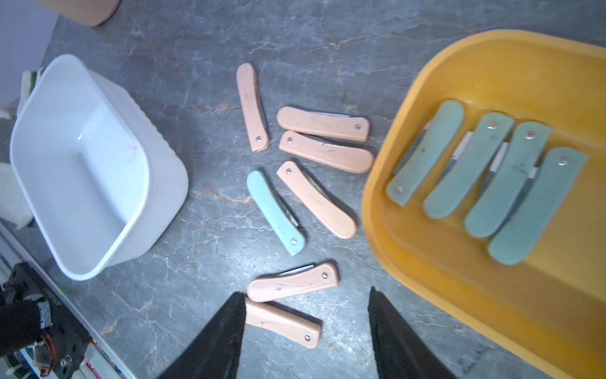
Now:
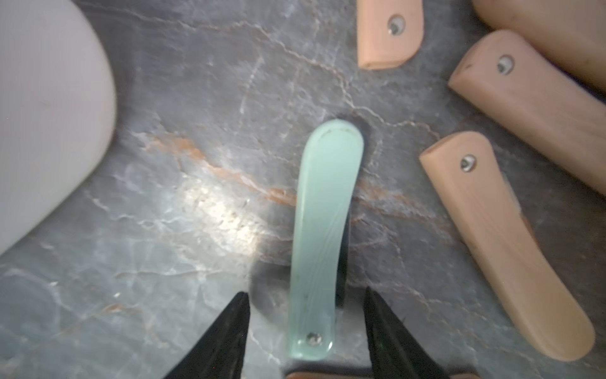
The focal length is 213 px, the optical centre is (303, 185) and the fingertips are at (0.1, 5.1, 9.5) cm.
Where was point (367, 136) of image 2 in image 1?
[264, 172]
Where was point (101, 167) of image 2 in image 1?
[183, 206]
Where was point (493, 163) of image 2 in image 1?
[296, 169]
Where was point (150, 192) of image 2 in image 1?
[198, 211]
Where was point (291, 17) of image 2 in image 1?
[235, 143]
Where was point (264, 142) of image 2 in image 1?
[232, 183]
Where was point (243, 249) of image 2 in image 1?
[230, 225]
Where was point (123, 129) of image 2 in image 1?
[190, 190]
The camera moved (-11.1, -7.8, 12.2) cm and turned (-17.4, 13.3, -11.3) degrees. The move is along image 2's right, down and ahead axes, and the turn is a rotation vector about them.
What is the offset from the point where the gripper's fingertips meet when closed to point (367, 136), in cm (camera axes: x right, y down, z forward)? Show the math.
Match in image 1: (264, 172)
Lens distortion: small
Without the rotation = (264, 172) rotated by (17.4, -13.3, 11.3) degrees = (215, 86)
Disparity in x = 215 - 367 = -152 px
Pixels from centre = 215 - 303 = -88 px
Depth = (focal length × move right - pixels from centre × move ahead) / disparity = (213 × (-11.1) - (-88) × 12.2) / (-152) = (-2364.3 - (-1073.6)) / (-152) = -1290.7 / (-152) = 8.5 cm
Right of the camera ≈ 2.6 cm
Down from the camera ≈ -1.8 cm
From the fingertips = (right, down, depth) - fingertips = (2.6, -1.8, 8.5) - (0.1, 5.1, 9.5) = (2.5, -6.9, -1.0) cm
Between the fingers? no
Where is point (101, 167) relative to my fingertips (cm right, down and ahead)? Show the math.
Match in image 1: (183, 206)
Lens distortion: small, but non-square pixels can throw off triangulation
Depth by eye ≈ 9.3 cm
Right of the camera = (x - centre x) × depth / focal length = (101 - 303) × 9.3 / 213 = -8.8 cm
Down from the camera = (y - centre y) × depth / focal length = (167 - 185) × 9.3 / 213 = -0.8 cm
From the fingertips = (right, down, depth) - fingertips = (-8.8, -0.8, 9.3) - (0.1, 5.1, 9.5) = (-8.9, -5.9, -0.2) cm
Between the fingers? no
